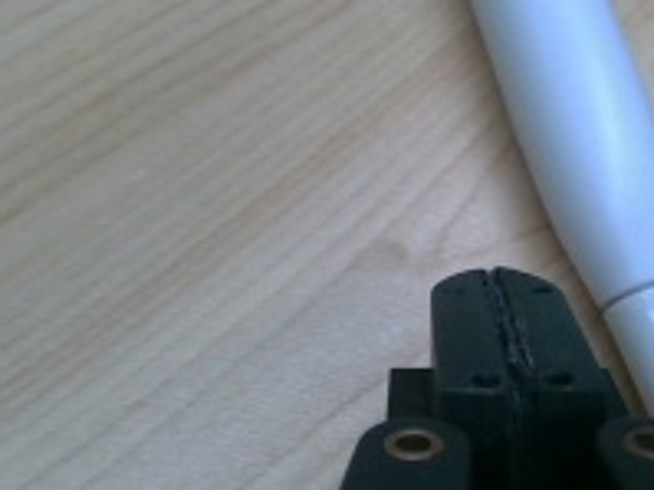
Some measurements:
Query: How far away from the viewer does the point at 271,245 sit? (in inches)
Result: I'd estimate 5.3 in.
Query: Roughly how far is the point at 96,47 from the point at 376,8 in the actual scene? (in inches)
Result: That's roughly 2.3 in.
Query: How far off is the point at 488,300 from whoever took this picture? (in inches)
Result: It's roughly 3.6 in from the lens.
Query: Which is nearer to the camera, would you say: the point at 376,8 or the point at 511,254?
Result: Pretty sure it's the point at 511,254.
